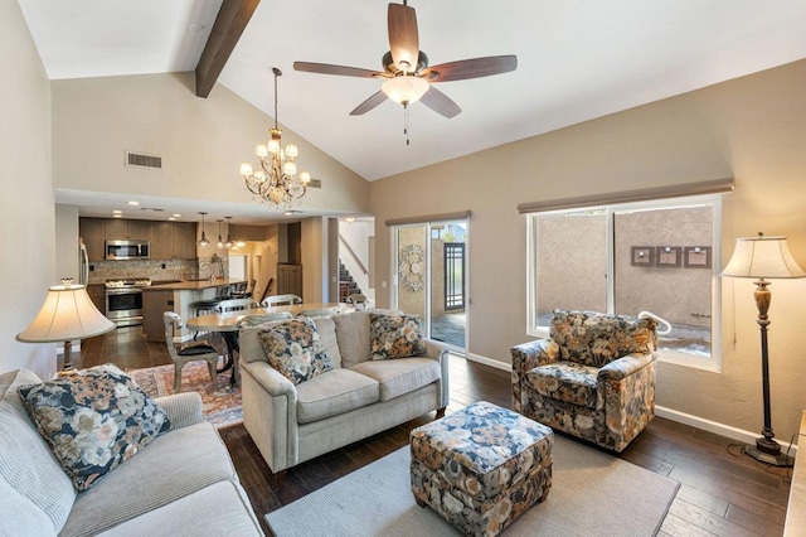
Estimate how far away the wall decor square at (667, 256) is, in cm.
353.9
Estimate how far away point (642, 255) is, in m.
3.703
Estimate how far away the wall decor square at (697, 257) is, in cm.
335.4
